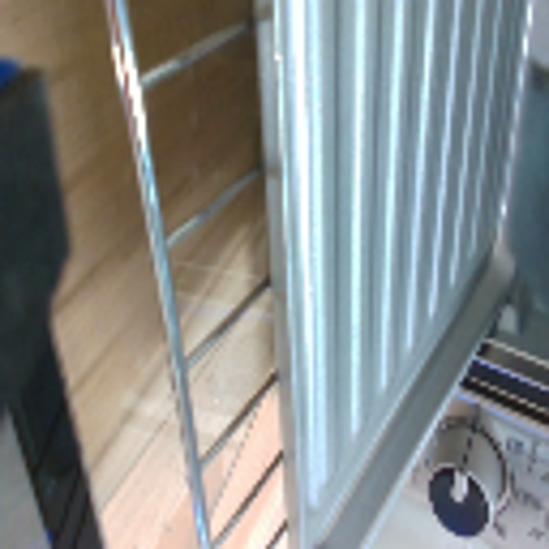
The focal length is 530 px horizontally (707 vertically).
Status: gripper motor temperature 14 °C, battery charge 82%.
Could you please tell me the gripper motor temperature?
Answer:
The gripper motor temperature is 14 °C.
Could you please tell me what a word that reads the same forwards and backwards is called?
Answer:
It is called a palindrome.
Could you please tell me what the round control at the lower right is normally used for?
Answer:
It is normally turned to adjust a setting on an appliance, such as time or temperature.
Range to the oven dial at (461,495)? Reply in plain English.
Answer:
The distance between the camera and the oven dial at (461,495) comes out to 26.5 cm.
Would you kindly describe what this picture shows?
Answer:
A ridged silver metal panel and a shiny metal wire rack are seen close up above a wood-grain surface, with part of an appliance with a dial at the lower right and a dark object at the left edge.
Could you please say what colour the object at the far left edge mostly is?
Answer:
Mostly black
Range to the spot at pixel (173,203)? Reply in plain English.
Answer:
Measured from the camera, the spot at pixel (173,203) is 20.9 cm away.
